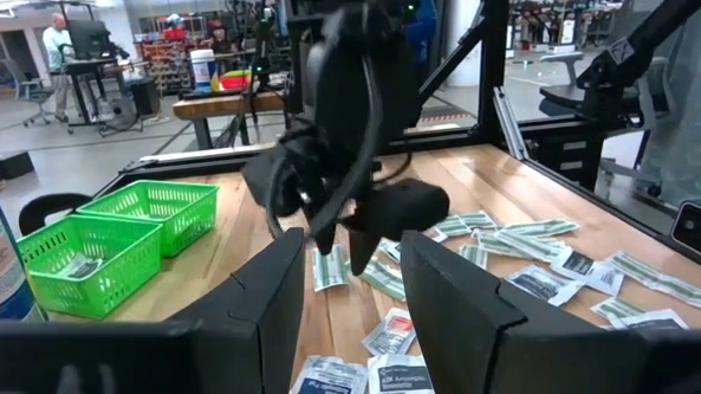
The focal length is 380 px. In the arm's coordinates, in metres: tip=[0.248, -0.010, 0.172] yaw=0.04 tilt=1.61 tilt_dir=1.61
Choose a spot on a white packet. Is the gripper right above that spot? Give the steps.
White packet: at (389, 340)
Going straight down, the gripper lands: below the picture
Error right in the picture: about 0.026 m
Error up in the picture: about 0.166 m
Picture right, in the arm's axes = (cos(yaw), sin(yaw)) = (cos(0.04), sin(0.04)) = (0.999, 0.040)
Picture up, in the arm's axes = (-sin(yaw), cos(yaw)) = (-0.040, 0.999)
Move = error right * picture right + error up * picture up = 0.026 * (0.999, 0.040) + 0.166 * (-0.040, 0.999) = (0.019, 0.167) m
New position = tip + move = (0.248, -0.010) + (0.019, 0.167) = (0.267, 0.157) m
Distance to move = sqrt(0.019^2 + 0.167^2) = 0.168 m
Lined up (within 0.02 m)? 0.168 >= 0.02, so no
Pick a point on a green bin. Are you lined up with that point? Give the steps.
Green bin: at (189, 220)
Going straight down, the gripper lands: below the picture
Error right in the picture: about -0.198 m
Error up in the picture: about 0.354 m
Picture right, in the arm's axes = (cos(yaw), sin(yaw)) = (cos(0.04), sin(0.04)) = (0.999, 0.040)
Picture up, in the arm's axes = (-sin(yaw), cos(yaw)) = (-0.040, 0.999)
Move = error right * picture right + error up * picture up = -0.198 * (0.999, 0.040) + 0.354 * (-0.040, 0.999) = (-0.212, 0.346) m
New position = tip + move = (0.248, -0.010) + (-0.212, 0.346) = (0.036, 0.336) m
Distance to move = sqrt((-0.212)^2 + 0.346^2) = 0.406 m
Lined up (within 0.02 m)? 0.406 >= 0.02, so no
